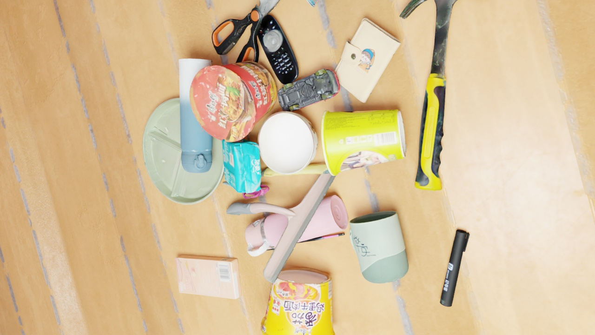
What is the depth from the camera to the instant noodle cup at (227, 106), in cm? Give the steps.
Opposite edges: (189, 97), (276, 97)
Actual size across the line of sight: about 16.0 cm
Size in pixels = 276 - 189 = 87 px
Focal length: about 430 px
Distance from the camera = focal length * actual size / size in pixels = 430 * 16.0 / 87 = 79.1 cm
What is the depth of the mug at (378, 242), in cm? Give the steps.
Opposite edges: (371, 213), (387, 282)
Actual size across the line of sight: about 12.3 cm
Size in pixels = sqrt((387 - 371)^2 + (282 - 213)^2) = 71 px
Distance from the camera = focal length * actual size / size in pixels = 430 * 12.3 / 71 = 74.5 cm
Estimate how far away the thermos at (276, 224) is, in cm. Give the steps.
Opposite edges: (245, 239), (346, 211)
Actual size across the line of sight: about 19.6 cm
Size in pixels = sqrt((346 - 245)^2 + (239 - 211)^2) = 105 px
Distance from the camera = focal length * actual size / size in pixels = 430 * 19.6 / 105 = 80.3 cm
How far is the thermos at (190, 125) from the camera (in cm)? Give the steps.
Opposite edges: (194, 58), (195, 172)
Actual size across the line of sight: about 22.4 cm
Size in pixels = sqrt((195 - 194)^2 + (172 - 58)^2) = 114 px
Distance from the camera = focal length * actual size / size in pixels = 430 * 22.4 / 114 = 84.5 cm
